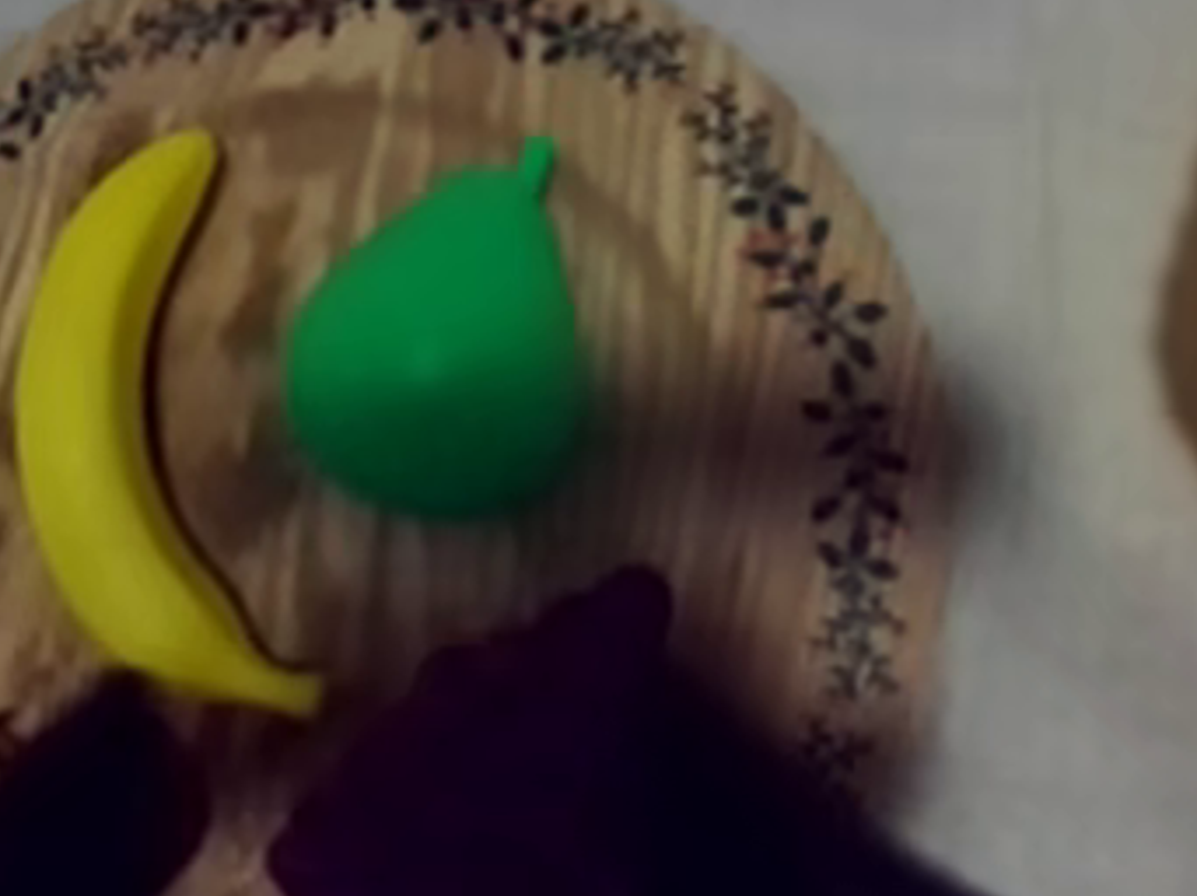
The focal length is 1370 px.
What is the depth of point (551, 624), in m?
0.277
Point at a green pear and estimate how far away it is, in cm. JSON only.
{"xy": [439, 376], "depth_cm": 28.6}
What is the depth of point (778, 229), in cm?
31.3
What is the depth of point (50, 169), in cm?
35.6
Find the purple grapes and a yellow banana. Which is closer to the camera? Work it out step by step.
Purple grapes: pixel (474, 782), depth ≈ 26.8 cm
Yellow banana: pixel (110, 446), depth ≈ 31.3 cm
Depths: 26.8 < 31.3
Closer: purple grapes
